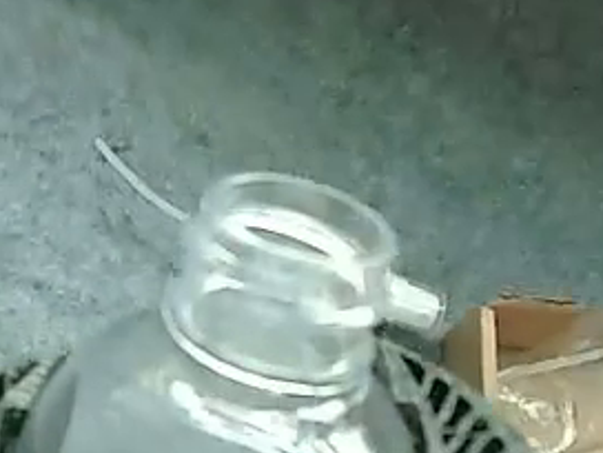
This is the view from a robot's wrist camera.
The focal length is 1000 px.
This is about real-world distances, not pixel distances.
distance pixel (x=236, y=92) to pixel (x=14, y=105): 9.0cm.
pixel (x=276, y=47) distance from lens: 42.0cm.
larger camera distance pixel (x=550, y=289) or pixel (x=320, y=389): Pixel (x=550, y=289).
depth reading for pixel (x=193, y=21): 41.5cm.
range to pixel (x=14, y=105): 38.1cm.
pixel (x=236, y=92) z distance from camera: 40.8cm.
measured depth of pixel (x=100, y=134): 38.7cm.
